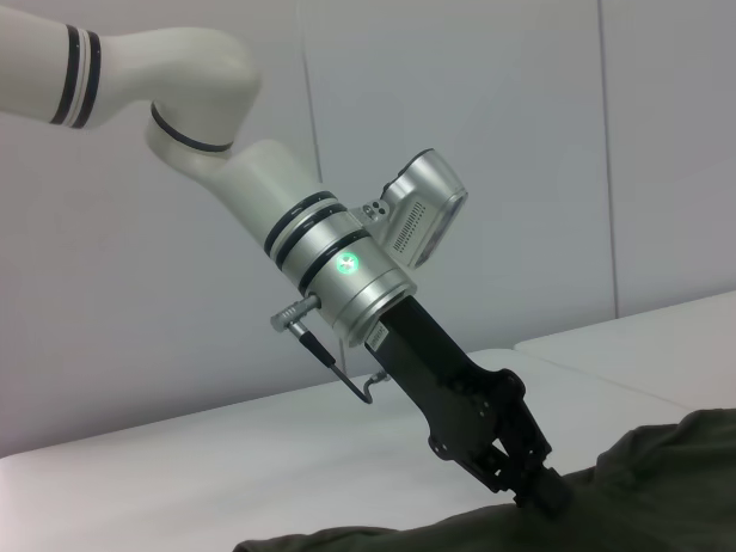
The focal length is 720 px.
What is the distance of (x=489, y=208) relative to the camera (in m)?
0.967

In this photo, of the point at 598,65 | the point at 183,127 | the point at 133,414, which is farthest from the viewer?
the point at 598,65

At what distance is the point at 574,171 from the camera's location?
996 mm

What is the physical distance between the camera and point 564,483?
448 mm

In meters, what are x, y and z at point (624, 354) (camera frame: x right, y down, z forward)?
(0.293, 0.089, 0.828)

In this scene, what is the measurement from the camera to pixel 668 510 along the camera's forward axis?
0.450 metres

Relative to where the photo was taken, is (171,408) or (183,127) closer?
(183,127)

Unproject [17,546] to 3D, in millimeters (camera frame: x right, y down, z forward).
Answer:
(-256, 198, 535)

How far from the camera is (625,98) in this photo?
1002 millimetres

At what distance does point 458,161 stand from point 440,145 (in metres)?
0.033

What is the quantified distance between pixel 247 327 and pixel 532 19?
0.539 metres

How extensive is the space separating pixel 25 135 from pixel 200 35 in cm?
37.9

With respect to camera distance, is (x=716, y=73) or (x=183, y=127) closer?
(x=183, y=127)

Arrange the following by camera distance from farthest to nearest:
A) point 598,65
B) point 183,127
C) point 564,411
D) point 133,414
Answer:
point 598,65, point 133,414, point 564,411, point 183,127

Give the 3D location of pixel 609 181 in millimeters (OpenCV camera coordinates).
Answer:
(338, -133, 1014)

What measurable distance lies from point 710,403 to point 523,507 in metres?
0.291

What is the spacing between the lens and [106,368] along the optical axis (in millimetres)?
816

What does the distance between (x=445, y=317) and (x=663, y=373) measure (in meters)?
0.305

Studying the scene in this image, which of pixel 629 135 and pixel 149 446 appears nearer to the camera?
pixel 149 446

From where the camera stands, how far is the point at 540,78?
3.159 feet

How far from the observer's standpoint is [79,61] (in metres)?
0.431

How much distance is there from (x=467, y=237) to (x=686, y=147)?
0.355m

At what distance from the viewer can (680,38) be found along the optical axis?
3.326 ft
